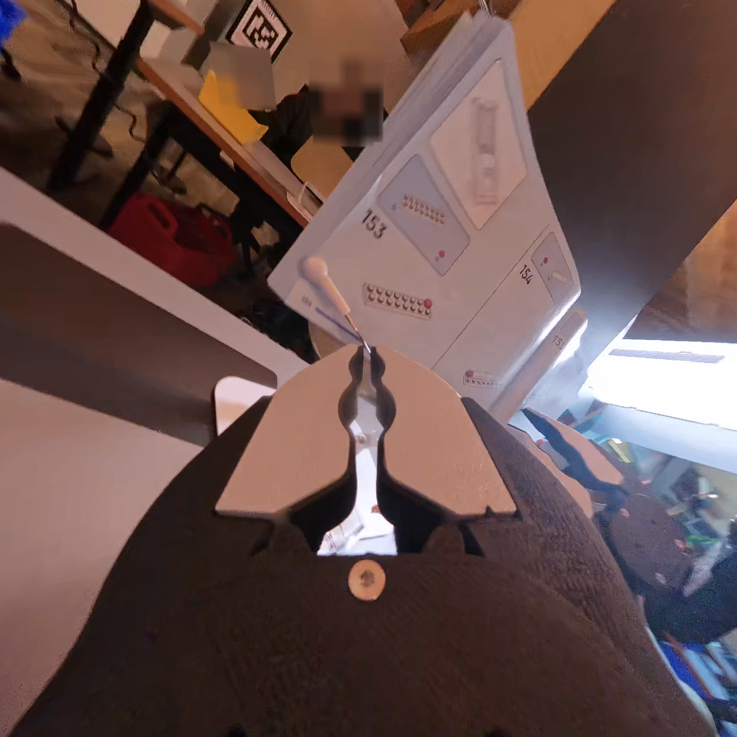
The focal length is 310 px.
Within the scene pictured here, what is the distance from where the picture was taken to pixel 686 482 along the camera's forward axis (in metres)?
4.643

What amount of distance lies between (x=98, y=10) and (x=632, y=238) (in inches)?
181.41

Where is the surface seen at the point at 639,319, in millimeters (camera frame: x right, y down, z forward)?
(4067, -734, 4637)

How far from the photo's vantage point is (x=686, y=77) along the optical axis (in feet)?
0.610

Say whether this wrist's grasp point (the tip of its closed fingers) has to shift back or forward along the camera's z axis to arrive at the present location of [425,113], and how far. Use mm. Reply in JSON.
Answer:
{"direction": "back", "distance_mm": 27}

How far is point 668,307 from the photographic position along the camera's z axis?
4.457 meters

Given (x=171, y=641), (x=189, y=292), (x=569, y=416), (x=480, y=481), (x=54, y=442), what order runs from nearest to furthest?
(x=171, y=641) → (x=480, y=481) → (x=54, y=442) → (x=189, y=292) → (x=569, y=416)

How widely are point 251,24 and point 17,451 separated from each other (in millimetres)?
2593

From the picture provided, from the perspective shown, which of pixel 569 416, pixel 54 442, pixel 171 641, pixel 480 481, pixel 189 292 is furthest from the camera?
pixel 569 416

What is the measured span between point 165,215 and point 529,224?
1.562 m

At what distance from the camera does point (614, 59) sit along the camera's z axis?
6.09 inches

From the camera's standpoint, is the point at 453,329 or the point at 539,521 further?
the point at 453,329

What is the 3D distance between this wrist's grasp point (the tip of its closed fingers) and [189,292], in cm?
29.9

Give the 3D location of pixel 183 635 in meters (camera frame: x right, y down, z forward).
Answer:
(-0.026, 0.038, 0.044)

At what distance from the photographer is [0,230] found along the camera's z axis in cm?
22.8

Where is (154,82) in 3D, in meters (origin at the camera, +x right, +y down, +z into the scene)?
(-0.675, -0.904, 0.977)

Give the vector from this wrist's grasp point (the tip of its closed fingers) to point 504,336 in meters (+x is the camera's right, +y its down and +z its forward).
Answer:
(0.091, -0.012, 0.062)

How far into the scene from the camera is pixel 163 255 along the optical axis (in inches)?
51.24

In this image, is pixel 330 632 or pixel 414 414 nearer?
pixel 330 632

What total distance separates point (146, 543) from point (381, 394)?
6.8 centimetres

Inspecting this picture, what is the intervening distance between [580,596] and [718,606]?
0.819ft

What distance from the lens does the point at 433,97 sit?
0.381 feet

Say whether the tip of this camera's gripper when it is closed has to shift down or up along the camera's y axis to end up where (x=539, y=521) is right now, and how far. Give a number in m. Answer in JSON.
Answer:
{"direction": "down", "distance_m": 0.040}

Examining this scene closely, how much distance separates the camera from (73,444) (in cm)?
18.1

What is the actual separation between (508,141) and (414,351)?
105mm

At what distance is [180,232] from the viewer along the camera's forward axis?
139.9cm
